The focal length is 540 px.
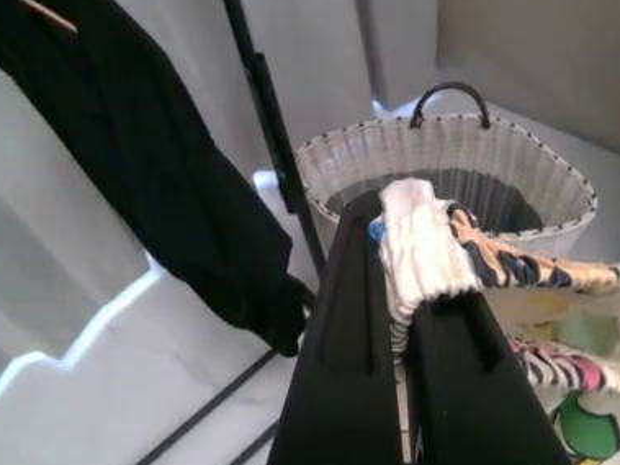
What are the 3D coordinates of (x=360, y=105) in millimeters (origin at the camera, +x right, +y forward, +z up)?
(165, 1725, 412)

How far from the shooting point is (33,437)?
116.2cm

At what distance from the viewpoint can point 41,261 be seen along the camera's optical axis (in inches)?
49.45

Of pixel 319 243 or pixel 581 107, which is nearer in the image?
pixel 319 243

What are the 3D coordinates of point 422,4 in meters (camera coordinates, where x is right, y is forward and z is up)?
(0.355, 1.643, 0.718)

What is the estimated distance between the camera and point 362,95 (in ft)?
5.636

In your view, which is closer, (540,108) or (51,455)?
(51,455)

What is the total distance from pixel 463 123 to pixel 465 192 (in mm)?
181

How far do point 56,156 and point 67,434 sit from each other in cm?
59.1

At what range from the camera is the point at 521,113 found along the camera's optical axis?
5.269ft

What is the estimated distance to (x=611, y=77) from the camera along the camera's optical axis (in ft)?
4.386

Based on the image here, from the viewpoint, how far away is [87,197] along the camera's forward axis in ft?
4.055

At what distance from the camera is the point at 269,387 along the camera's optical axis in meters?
1.155

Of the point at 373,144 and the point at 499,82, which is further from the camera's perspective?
the point at 499,82

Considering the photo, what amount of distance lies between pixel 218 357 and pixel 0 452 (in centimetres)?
48.2

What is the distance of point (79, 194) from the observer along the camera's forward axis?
1222 mm

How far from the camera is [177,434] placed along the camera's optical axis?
3.665ft

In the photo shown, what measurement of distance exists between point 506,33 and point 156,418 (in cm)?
136.4

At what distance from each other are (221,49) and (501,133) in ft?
2.326

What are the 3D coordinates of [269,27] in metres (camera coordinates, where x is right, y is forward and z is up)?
(-0.104, 1.347, 0.520)

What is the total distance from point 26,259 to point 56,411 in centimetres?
34.4
